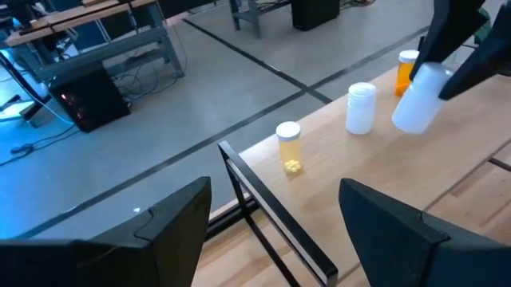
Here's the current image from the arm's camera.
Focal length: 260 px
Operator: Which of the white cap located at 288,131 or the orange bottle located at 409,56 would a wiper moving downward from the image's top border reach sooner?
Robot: The orange bottle
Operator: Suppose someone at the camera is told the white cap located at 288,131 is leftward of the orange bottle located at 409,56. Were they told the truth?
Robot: Yes
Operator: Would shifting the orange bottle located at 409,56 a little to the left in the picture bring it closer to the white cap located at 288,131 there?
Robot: Yes
